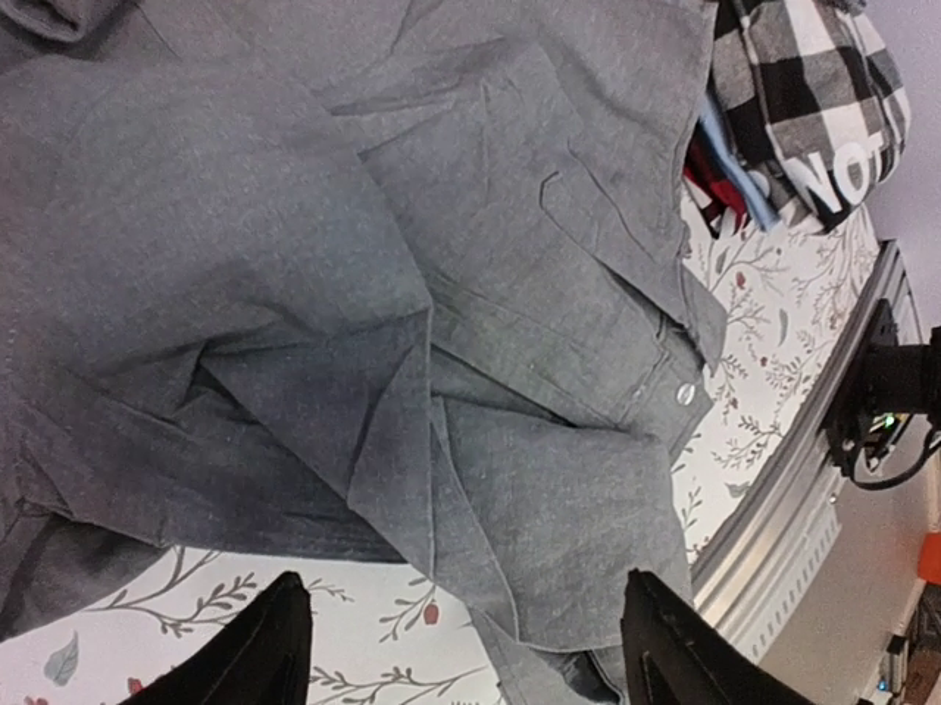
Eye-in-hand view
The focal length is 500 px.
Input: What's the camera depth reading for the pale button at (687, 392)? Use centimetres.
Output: 23.9 centimeters.
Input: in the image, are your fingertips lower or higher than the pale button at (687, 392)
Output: Lower.
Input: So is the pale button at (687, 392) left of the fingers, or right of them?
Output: Right.
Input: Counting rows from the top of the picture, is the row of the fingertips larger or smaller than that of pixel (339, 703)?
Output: Smaller.
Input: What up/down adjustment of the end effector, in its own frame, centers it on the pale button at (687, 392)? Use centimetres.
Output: 3.7 centimeters down.
